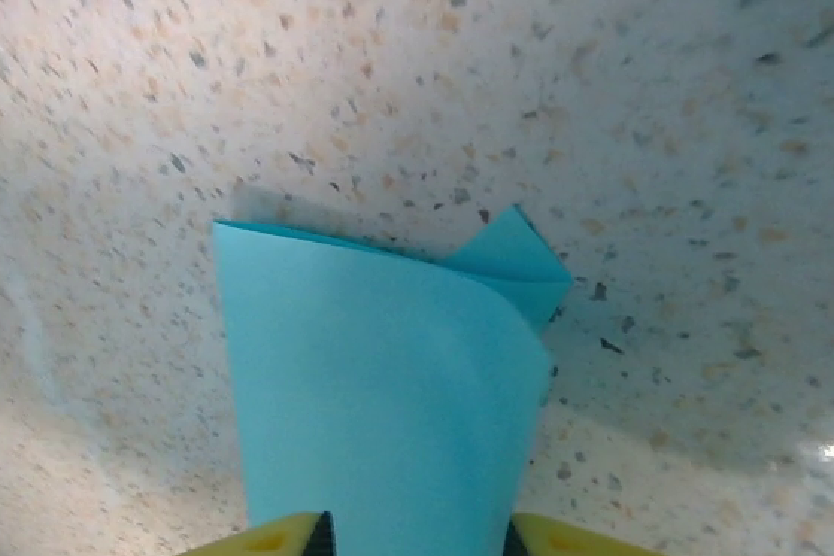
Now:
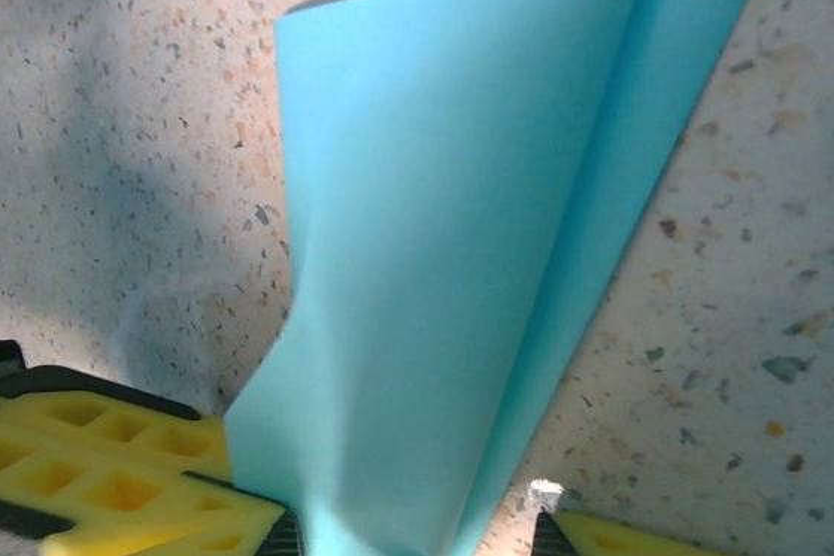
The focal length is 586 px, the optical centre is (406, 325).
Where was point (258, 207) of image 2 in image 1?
[173, 156]
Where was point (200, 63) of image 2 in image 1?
[108, 15]
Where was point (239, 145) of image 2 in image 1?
[152, 98]
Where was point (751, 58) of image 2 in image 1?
[535, 110]
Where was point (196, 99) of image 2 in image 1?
[105, 47]
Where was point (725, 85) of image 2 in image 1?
[520, 125]
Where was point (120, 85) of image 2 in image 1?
[18, 14]
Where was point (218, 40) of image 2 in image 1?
out of view
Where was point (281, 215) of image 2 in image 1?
[195, 165]
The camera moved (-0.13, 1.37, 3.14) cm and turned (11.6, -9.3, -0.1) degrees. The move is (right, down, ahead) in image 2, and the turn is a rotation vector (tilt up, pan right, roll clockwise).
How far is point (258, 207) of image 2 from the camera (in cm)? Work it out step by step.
Same point in image 1: (173, 156)
Lens distortion: small
Corrected for the turn = (173, 156) rotated by (-11.6, 9.3, 0.1) degrees = (284, 284)
Shift in y = 284 - 207 = 77 px
Pixels from centre = 284 - 325 = -41 px
Depth = (focal length * move down - pixels from centre * move ahead) / shift = (586 * 1.37 - (-41) * 3.14) / 77 = (802.82 - (-128.74)) / 77 = 931.56 / 77 = 12.1 cm
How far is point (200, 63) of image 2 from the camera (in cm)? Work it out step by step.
Same point in image 1: (108, 15)
Lens distortion: small
Corrected for the turn = (108, 15) rotated by (-11.6, 9.3, 0.1) degrees = (237, 167)
Shift in y = 167 - 63 = 104 px
Pixels from centre = 167 - 325 = -158 px
Depth = (focal length * move down - pixels from centre * move ahead) / shift = (586 * 1.37 - (-158) * 3.14) / 104 = (802.82 - (-496.12)) / 104 = 1298.94 / 104 = 12.5 cm
